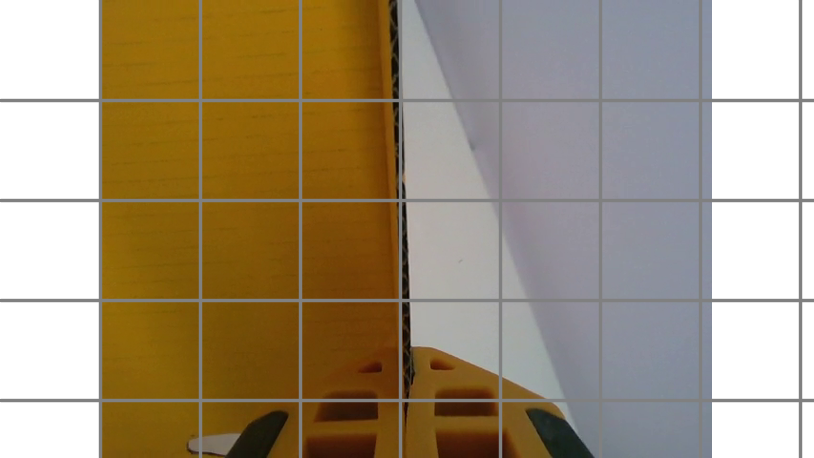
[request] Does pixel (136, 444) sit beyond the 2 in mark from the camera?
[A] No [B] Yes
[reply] [B]
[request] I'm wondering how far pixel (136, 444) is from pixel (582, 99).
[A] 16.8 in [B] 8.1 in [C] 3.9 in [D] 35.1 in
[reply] [A]
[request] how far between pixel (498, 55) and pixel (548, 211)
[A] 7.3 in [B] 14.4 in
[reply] [A]
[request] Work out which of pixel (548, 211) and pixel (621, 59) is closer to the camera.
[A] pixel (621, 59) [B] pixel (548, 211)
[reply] [A]
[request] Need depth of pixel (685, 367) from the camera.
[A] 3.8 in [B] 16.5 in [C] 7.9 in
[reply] [B]
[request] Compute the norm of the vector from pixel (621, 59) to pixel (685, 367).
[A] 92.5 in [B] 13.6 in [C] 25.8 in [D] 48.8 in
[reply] [B]
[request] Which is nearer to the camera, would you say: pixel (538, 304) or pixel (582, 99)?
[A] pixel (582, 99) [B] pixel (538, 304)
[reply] [A]
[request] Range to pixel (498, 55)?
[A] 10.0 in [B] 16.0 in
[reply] [B]
